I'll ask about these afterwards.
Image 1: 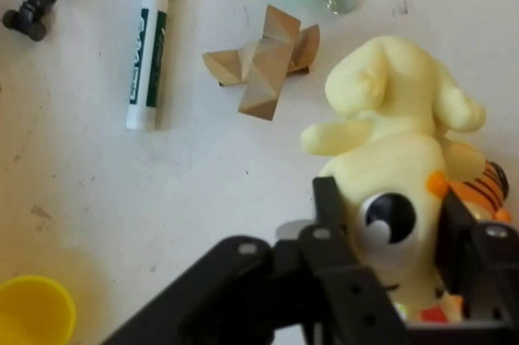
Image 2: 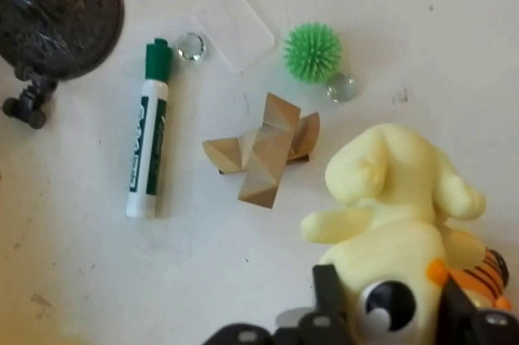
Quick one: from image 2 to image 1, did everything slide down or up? Up.
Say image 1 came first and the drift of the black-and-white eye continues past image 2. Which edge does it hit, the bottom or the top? The bottom.
